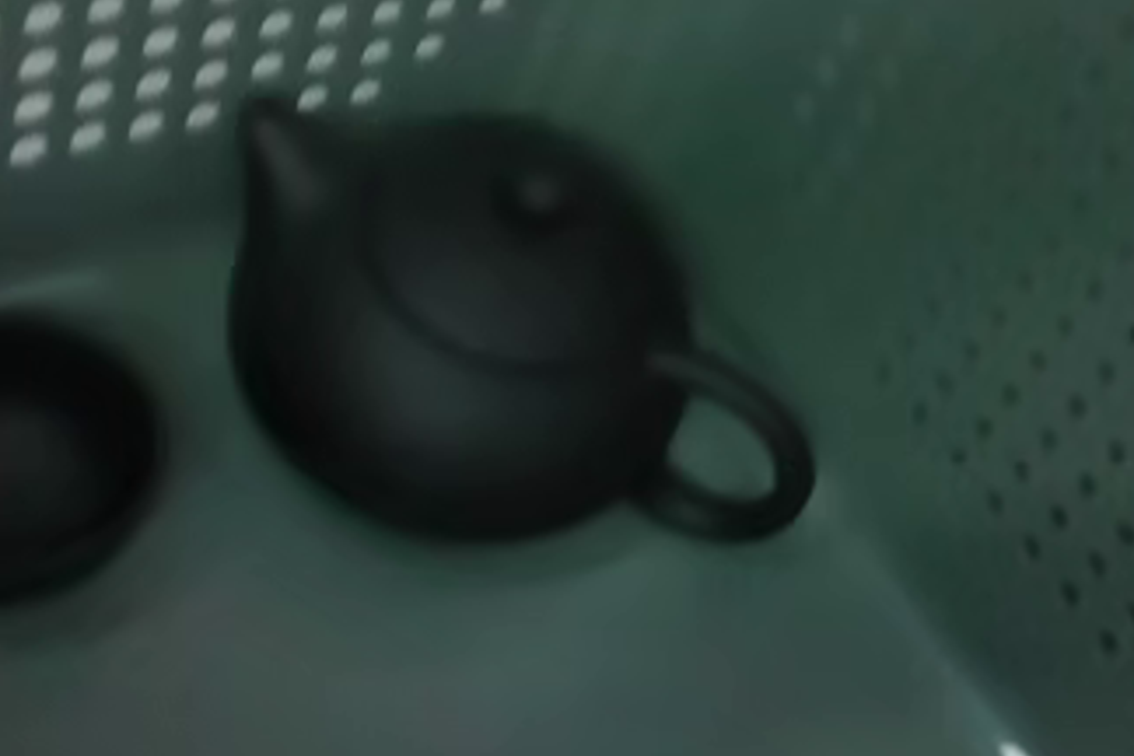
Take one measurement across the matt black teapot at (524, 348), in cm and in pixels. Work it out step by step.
Physical size ≈ 7.1 cm
Edges: (514, 533), (538, 124)
Size in pixels = sqrt((538 - 514)^2 + (533 - 124)^2) = 410 px
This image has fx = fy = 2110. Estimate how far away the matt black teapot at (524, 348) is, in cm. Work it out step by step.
Distance = focal length * physical size / size in pixels = 2110 * 7.1 / 410 = 36.5 cm
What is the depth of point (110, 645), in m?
0.338
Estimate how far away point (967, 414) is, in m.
0.366
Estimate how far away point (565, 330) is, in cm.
34.9
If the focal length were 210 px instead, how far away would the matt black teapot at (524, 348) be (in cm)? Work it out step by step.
Distance = focal length * physical size / size in pixels = 210 * 7.1 / 410 = 3.6 cm
